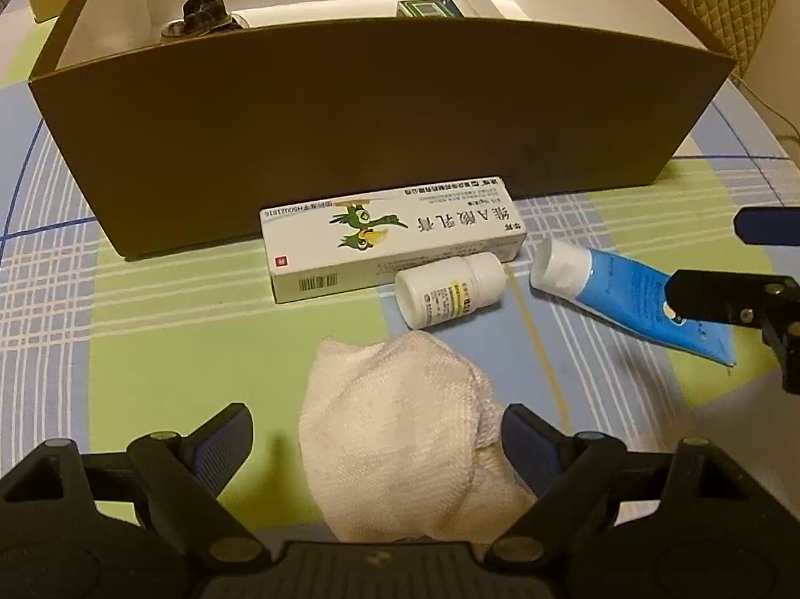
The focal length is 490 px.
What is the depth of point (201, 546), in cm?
6.0
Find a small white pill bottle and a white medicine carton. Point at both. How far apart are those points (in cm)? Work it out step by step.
Small white pill bottle: pixel (448, 290), depth ≈ 21.1 cm
White medicine carton: pixel (391, 236), depth ≈ 22.2 cm
Gap in the image plane ≈ 3.5 cm
Depth gap = 22.2 - 21.1 = 1.1 cm
Total distance = √(gap in the image plane² + depth gap²) = √(3.5² + 1.1²) = 3.7 cm
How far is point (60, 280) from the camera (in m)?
0.222
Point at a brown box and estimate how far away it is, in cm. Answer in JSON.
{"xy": [365, 122], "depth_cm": 19.4}
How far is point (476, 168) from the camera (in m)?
0.239
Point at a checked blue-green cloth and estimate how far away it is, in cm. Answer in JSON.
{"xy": [21, 296], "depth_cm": 21.4}
